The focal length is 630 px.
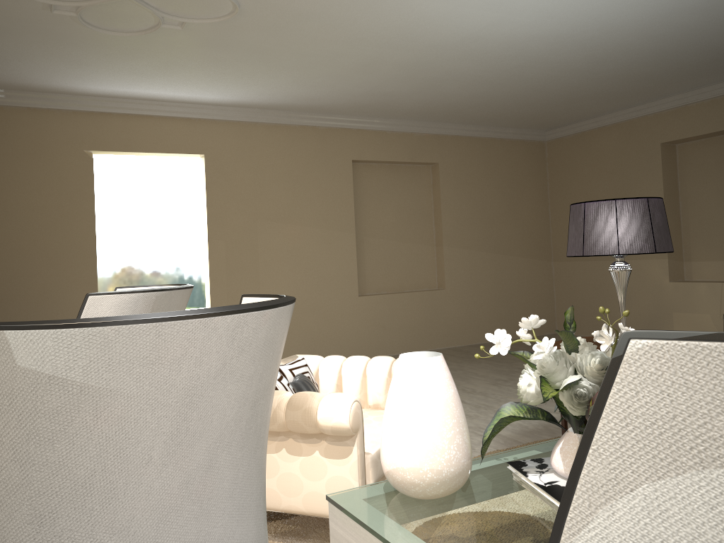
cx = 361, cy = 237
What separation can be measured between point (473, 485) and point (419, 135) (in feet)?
11.3

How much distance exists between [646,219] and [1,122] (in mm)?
4506

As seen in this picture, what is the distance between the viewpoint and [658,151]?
6.04 m

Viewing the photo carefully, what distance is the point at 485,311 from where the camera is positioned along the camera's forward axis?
679 cm

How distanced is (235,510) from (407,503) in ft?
20.0

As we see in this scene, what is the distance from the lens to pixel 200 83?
4.80 metres

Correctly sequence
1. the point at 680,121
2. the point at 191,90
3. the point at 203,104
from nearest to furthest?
the point at 191,90 < the point at 203,104 < the point at 680,121

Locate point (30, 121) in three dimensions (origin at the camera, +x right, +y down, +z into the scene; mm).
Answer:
(-2551, -893, 4821)

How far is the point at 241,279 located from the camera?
5538 millimetres

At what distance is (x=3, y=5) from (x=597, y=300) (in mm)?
5922

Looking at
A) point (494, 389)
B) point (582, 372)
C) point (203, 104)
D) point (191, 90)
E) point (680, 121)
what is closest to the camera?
point (582, 372)

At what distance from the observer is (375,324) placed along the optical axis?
6.15 meters

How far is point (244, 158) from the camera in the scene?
561cm

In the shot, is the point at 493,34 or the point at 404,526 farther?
the point at 404,526

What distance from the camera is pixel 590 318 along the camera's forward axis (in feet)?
22.4

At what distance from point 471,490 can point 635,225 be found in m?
3.81

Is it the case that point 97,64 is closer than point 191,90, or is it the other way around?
point 97,64

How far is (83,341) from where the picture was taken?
0.53m

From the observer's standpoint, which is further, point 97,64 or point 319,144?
point 319,144

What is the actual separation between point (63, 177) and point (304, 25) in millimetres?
2454

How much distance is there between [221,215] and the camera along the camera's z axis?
5.49 m

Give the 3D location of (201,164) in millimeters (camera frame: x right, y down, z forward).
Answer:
(-1412, -648, 5520)

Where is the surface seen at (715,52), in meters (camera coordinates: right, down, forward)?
(2.61, -1.36, 4.61)
